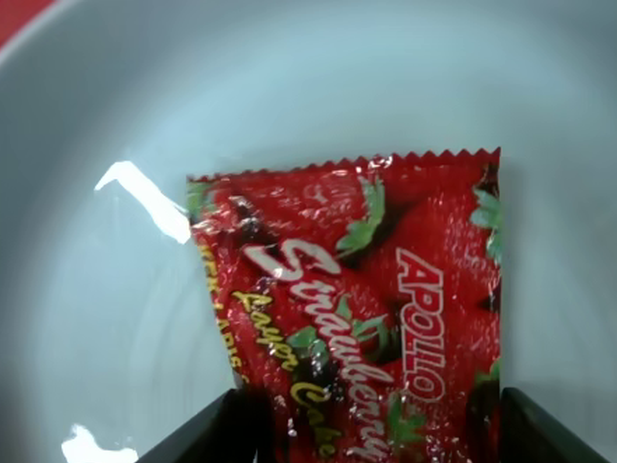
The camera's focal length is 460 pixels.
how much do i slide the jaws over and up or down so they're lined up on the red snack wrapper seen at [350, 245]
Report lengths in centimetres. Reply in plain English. The sideways and vertical offset from the gripper's axis to the red snack wrapper is 0.4 cm to the left and 3.8 cm up.
